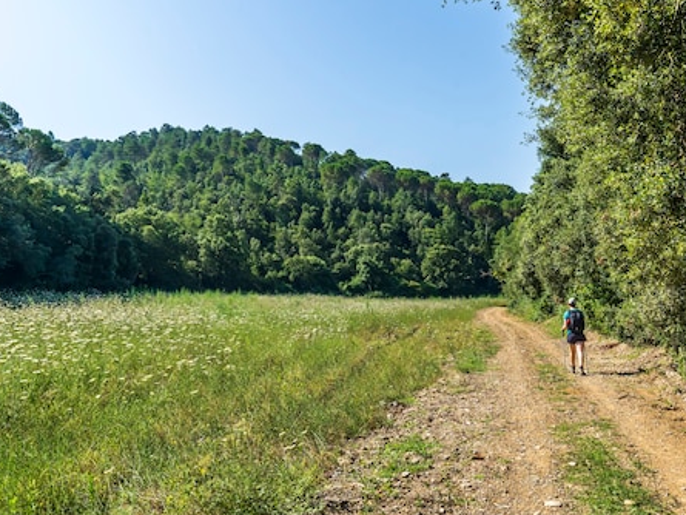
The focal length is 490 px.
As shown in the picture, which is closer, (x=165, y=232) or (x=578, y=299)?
(x=578, y=299)

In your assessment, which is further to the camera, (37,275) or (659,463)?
(37,275)

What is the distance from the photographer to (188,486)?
5667mm

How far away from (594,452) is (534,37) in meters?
11.6

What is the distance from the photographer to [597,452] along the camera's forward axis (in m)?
7.73

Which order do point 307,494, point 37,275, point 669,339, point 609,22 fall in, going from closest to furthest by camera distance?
point 307,494 < point 609,22 < point 669,339 < point 37,275

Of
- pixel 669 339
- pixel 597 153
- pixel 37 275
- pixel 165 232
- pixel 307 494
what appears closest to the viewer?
pixel 307 494

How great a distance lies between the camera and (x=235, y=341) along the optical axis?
14.8m

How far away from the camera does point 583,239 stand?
23.8 metres

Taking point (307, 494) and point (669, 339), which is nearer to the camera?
point (307, 494)

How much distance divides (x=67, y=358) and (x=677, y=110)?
43.3ft

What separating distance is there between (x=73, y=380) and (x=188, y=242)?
7319 cm

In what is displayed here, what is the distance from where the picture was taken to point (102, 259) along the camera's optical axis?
2440 inches

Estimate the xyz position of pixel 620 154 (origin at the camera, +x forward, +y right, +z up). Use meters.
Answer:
(10.24, 6.18, 2.28)

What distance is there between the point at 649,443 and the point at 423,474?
429cm

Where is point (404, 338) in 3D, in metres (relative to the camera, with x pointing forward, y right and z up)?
(21.41, 2.79, -3.58)

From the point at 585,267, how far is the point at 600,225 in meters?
8.64

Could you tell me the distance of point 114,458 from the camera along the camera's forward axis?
23.7 ft

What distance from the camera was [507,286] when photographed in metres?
56.2

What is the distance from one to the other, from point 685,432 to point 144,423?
9770mm

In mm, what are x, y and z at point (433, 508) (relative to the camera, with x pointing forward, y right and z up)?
(6094, 1162, -3150)

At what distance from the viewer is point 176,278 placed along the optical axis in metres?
77.6

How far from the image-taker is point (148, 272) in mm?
75757
